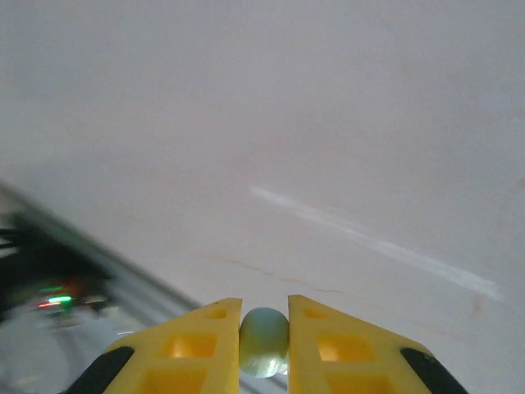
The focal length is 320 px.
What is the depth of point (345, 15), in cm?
17.5
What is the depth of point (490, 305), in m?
0.18
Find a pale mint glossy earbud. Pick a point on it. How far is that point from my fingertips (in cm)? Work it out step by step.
Where the fingertips would meet: at (265, 312), depth ≈ 9.4 cm
Pale mint glossy earbud: at (263, 343), depth ≈ 8.1 cm
Forward = object depth - fingertip depth = 8.1 - 9.4 = -1.3 cm
Right of the fingertips ≈ -0.1 cm
Down from the fingertips ≈ 0.3 cm
Total distance = sqrt(forward^2 + right^2 + down^2) = sqrt((-1.3)^2 + (-0.1)^2 + 0.3^2) = 1.3 cm
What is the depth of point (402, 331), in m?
0.21
